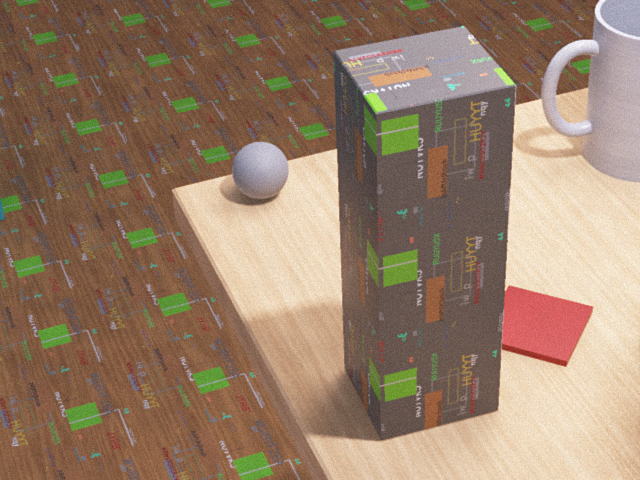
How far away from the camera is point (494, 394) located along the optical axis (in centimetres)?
79.2

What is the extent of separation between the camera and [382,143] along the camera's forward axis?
0.667 meters

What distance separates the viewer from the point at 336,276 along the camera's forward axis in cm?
90.7

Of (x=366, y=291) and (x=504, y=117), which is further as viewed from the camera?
(x=366, y=291)

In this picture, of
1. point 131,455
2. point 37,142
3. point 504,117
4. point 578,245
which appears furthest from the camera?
point 37,142

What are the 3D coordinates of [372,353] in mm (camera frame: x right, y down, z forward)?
(29, 62, 761)

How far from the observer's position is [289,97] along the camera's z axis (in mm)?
2536

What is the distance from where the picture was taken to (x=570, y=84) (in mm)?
2537

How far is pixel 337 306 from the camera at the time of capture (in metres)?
0.883

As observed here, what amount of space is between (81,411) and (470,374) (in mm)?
1199

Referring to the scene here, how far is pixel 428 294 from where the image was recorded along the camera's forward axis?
73.2 centimetres

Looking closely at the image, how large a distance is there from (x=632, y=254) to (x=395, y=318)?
9.70 inches

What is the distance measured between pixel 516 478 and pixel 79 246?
1.521m

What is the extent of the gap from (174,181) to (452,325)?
5.310ft

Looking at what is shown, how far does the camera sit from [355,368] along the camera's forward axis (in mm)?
807

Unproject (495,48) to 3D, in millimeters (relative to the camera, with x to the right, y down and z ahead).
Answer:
(334, -365, 2653)

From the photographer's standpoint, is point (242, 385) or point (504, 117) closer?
point (504, 117)
